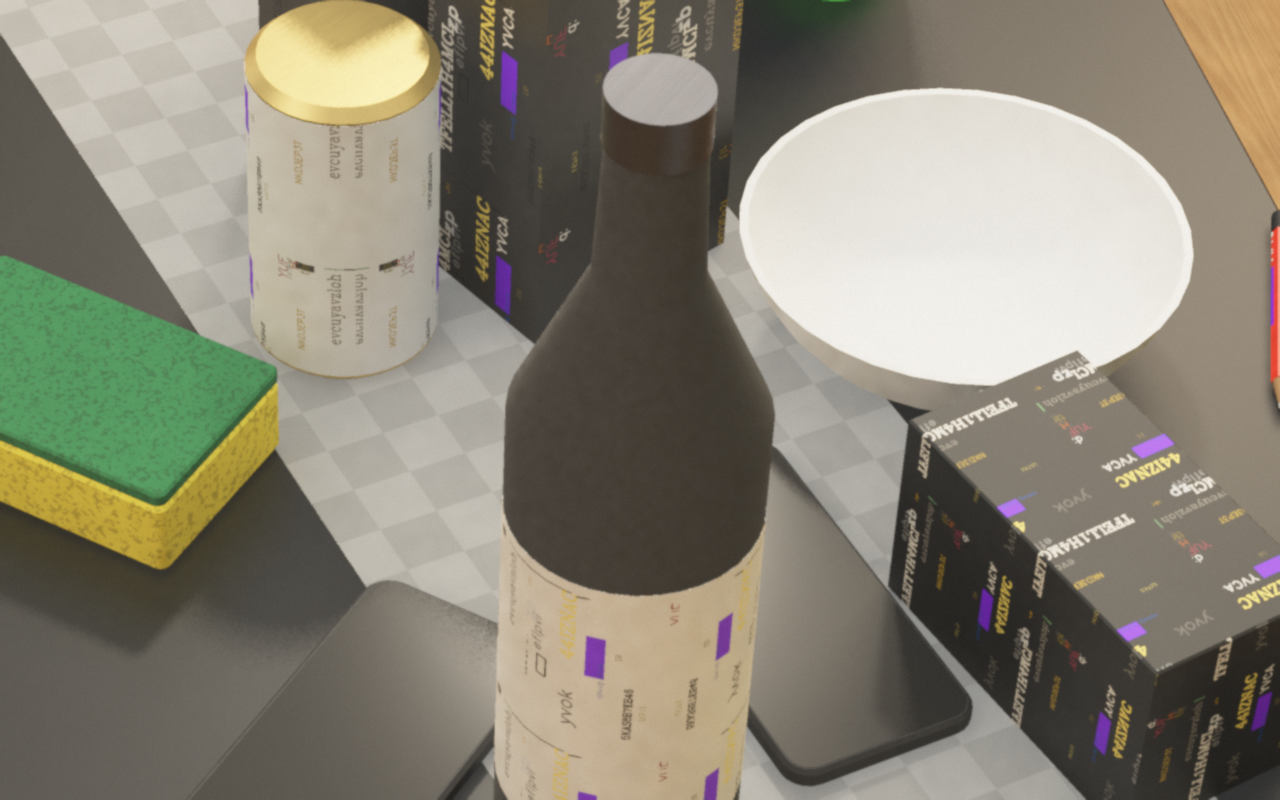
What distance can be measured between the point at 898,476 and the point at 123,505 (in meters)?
0.267

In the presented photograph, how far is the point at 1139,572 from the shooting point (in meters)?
1.234

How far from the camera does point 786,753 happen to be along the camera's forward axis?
126.6 centimetres

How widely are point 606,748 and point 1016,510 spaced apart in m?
0.171

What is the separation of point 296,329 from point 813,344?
179 millimetres

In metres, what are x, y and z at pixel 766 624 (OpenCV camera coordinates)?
(0.041, 0.074, 1.307)

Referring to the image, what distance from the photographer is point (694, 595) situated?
112.2 centimetres

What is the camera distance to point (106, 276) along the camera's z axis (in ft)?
4.693

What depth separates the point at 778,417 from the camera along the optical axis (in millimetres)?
1392

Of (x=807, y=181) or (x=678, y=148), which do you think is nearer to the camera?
(x=678, y=148)

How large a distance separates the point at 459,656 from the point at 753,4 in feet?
1.241

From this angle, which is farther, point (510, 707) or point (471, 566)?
point (471, 566)

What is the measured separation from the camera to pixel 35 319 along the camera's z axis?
1358mm

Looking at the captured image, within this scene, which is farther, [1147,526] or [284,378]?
[284,378]

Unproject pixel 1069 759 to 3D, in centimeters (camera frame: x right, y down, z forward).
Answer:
(13.7, 11.4, 126.7)

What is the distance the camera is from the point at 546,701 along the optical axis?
3.797ft

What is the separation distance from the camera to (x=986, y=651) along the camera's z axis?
4.231 ft
